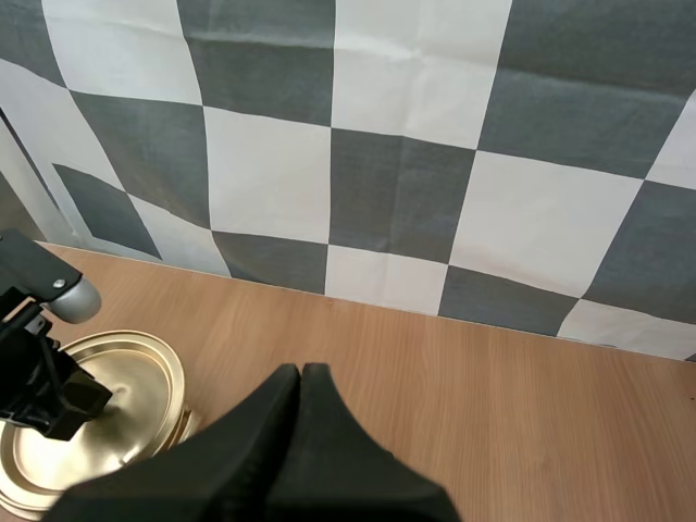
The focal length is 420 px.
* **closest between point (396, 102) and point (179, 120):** point (396, 102)
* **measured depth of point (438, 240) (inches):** 19.8
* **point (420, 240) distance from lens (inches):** 20.1
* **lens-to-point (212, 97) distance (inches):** 18.1
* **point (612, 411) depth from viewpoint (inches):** 18.7
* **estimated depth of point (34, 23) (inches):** 17.7
